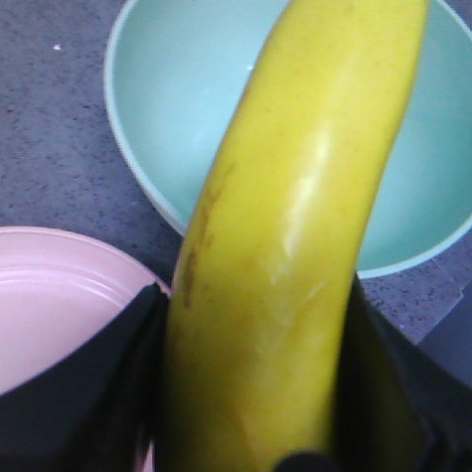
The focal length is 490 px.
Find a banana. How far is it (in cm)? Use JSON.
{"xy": [290, 249], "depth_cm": 9.3}
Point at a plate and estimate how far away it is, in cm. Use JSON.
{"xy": [23, 318], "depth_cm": 25.4}
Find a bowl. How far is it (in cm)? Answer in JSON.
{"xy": [156, 110], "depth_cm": 27.1}
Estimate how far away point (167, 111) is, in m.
0.281
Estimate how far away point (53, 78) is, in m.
0.317
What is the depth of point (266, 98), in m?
0.100
